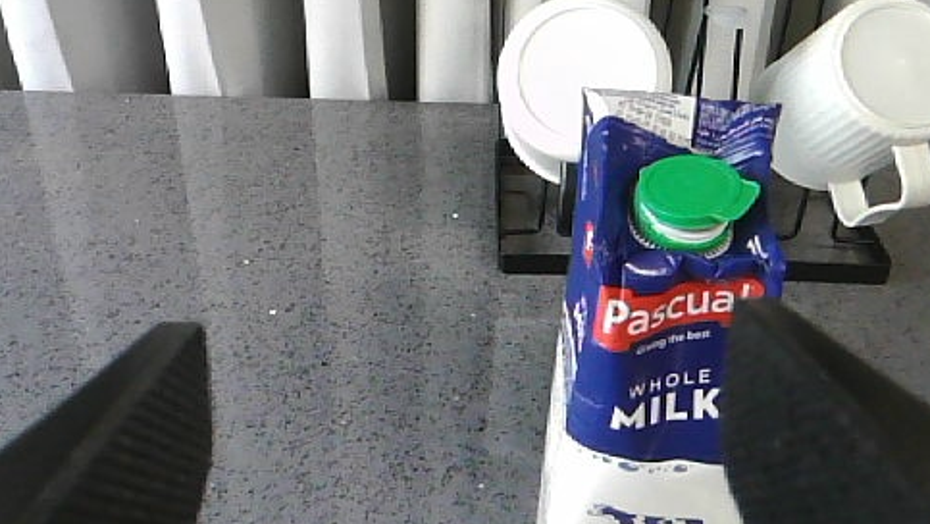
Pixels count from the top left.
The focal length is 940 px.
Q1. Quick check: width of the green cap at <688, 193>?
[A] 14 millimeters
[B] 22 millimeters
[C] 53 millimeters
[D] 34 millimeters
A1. D

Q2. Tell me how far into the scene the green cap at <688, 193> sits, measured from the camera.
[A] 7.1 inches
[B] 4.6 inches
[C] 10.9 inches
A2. C

